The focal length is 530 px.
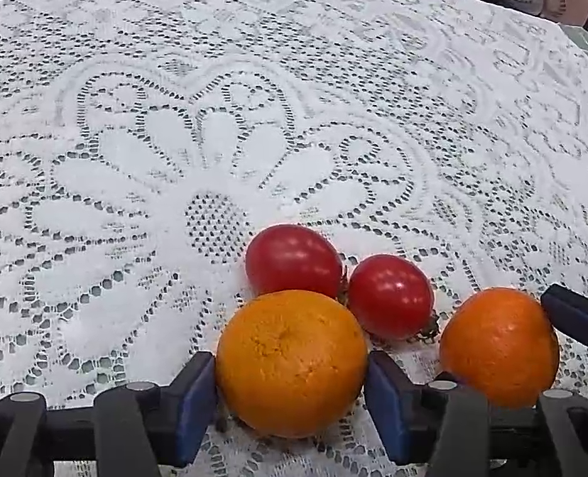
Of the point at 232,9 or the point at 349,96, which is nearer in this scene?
the point at 349,96

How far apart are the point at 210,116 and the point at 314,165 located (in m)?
0.057

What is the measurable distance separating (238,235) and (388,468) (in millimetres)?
106

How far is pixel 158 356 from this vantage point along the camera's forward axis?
169mm

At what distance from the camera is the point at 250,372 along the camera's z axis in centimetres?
13.7

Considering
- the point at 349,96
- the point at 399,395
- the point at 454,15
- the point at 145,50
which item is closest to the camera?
the point at 399,395

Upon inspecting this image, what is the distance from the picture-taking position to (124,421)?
0.289 feet

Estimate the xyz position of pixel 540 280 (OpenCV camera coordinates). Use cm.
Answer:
(12.3, 2.1, 24.3)

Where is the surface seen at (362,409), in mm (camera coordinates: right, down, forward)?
(24, 59, 176)

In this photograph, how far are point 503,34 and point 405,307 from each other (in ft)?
1.233

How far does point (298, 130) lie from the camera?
0.265 m

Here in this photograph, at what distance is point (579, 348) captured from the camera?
22.1 centimetres

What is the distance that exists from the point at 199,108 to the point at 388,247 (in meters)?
0.114

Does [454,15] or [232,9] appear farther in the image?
[454,15]

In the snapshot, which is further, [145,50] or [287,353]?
[145,50]

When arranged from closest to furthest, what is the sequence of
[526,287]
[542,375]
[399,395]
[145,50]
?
[399,395]
[542,375]
[526,287]
[145,50]

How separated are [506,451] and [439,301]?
13.0 centimetres

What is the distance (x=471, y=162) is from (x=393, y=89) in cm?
6.9

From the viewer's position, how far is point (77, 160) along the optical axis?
213mm

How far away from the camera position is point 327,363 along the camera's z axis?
0.450 feet

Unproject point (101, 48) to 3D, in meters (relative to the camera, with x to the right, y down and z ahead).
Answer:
(-0.107, -0.106, 0.269)

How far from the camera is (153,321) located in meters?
0.176

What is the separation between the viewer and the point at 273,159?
246mm
